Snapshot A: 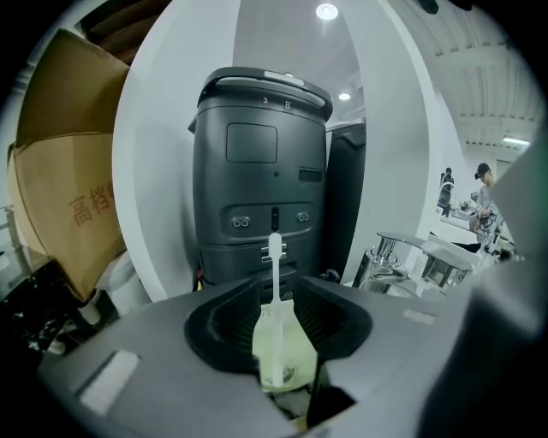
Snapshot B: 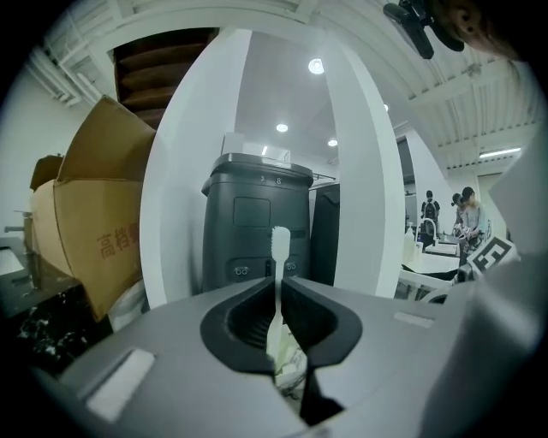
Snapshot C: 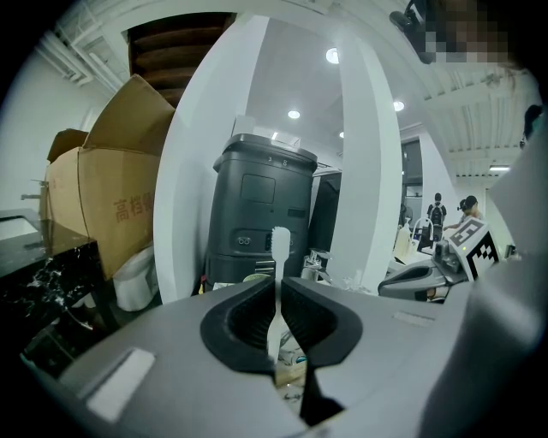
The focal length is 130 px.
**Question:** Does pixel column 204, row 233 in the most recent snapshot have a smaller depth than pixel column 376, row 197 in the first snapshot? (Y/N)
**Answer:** N

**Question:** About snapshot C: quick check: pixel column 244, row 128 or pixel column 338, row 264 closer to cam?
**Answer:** pixel column 338, row 264

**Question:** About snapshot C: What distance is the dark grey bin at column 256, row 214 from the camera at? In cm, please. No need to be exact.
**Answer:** 58cm

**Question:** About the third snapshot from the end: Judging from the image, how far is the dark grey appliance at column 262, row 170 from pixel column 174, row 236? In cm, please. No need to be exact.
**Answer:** 46cm

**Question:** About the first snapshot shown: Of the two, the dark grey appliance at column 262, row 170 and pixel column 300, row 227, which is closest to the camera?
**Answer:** the dark grey appliance at column 262, row 170

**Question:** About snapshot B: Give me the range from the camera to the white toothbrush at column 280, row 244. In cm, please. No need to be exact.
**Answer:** 11cm

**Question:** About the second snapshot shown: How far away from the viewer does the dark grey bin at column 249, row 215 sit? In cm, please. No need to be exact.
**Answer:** 52cm

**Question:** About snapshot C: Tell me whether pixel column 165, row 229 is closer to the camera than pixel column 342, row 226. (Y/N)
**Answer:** Y

